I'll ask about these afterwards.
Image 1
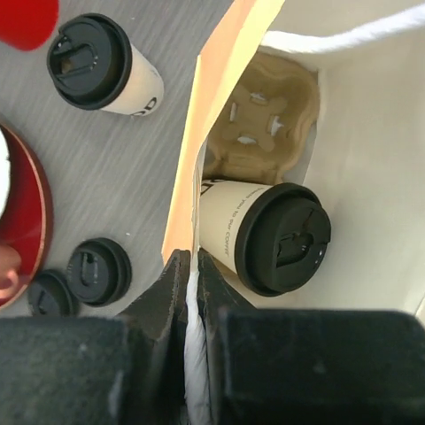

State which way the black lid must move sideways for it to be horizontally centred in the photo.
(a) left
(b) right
b
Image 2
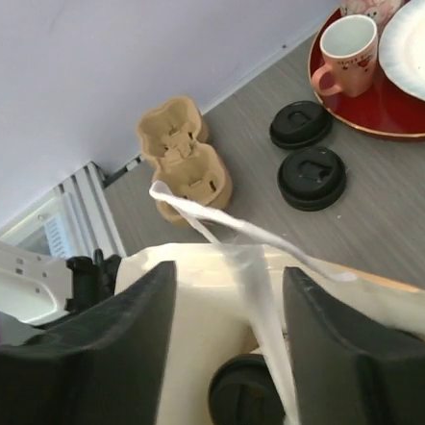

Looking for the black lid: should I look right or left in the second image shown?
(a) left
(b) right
b
